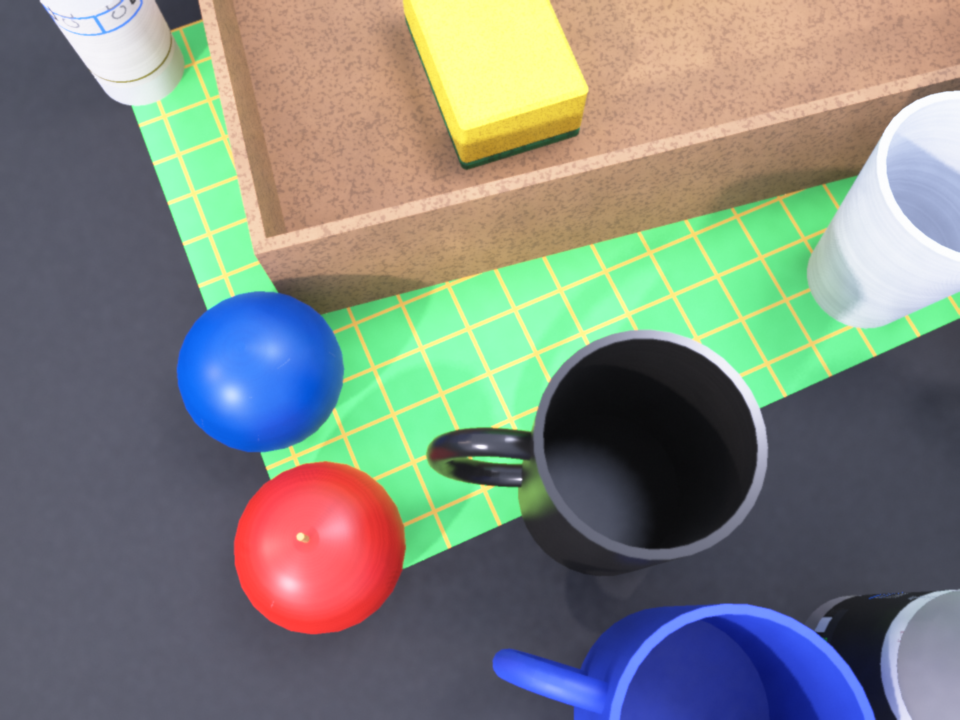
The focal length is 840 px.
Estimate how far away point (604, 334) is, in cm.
38.7
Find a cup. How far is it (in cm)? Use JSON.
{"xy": [873, 234], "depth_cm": 31.7}
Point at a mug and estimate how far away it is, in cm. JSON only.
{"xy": [626, 454], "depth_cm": 36.7}
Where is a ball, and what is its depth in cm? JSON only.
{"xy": [260, 371], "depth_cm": 31.5}
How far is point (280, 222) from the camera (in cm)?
38.3
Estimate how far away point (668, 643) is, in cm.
34.4
